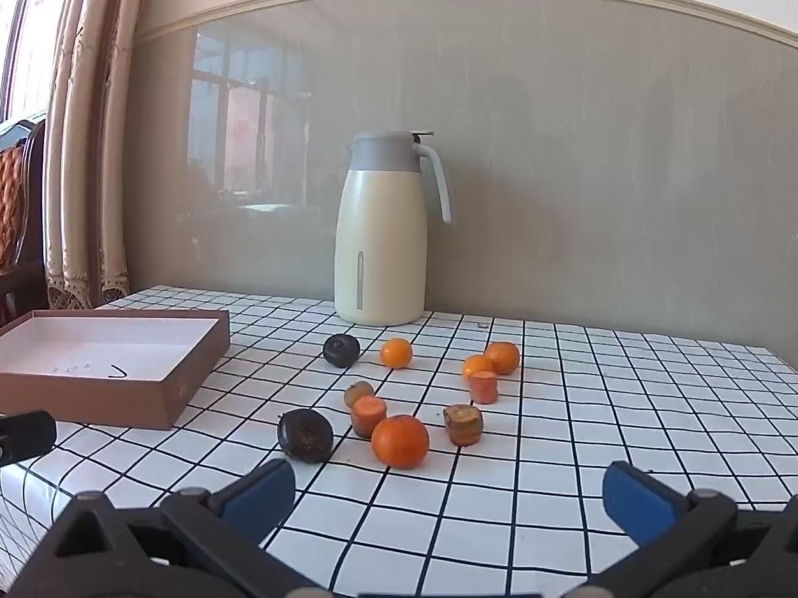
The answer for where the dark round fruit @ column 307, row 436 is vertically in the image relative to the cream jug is down.
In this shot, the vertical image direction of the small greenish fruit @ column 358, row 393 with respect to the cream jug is down.
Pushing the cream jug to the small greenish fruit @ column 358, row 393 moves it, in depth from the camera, closer
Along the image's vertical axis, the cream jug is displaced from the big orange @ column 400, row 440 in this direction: up.
